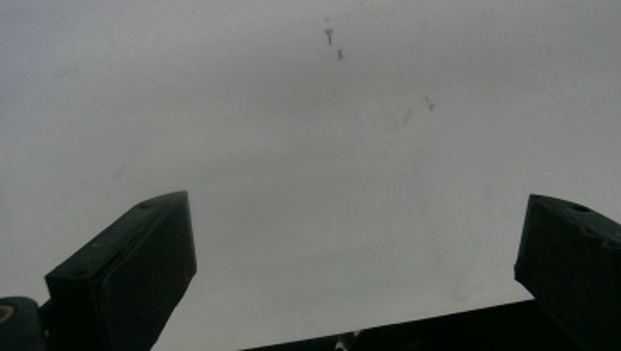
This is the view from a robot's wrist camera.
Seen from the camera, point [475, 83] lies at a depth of 18.4 cm.
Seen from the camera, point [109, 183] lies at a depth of 19.3 cm.
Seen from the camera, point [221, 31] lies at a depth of 17.8 cm.
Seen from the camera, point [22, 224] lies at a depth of 19.7 cm.
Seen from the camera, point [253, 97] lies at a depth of 18.4 cm.
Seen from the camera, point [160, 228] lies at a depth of 8.0 cm.
